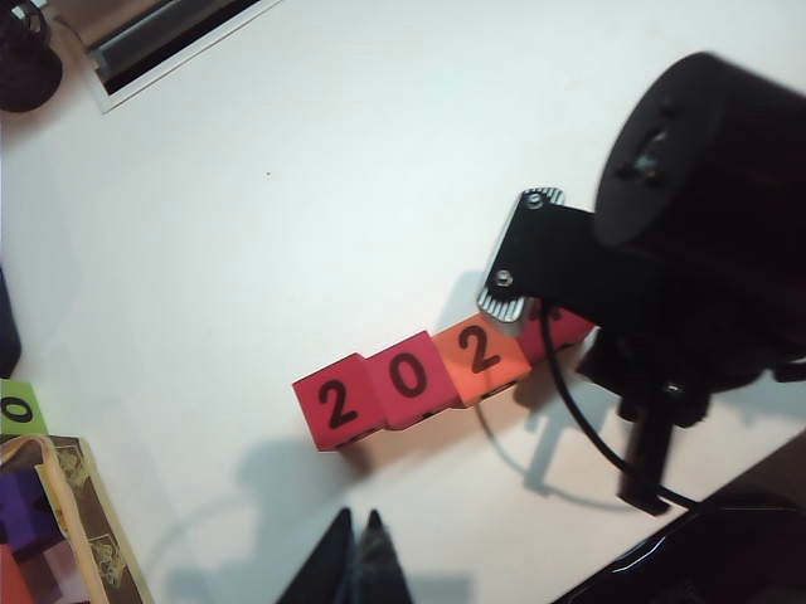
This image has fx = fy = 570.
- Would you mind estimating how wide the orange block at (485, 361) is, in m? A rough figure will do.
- 0.05 meters.
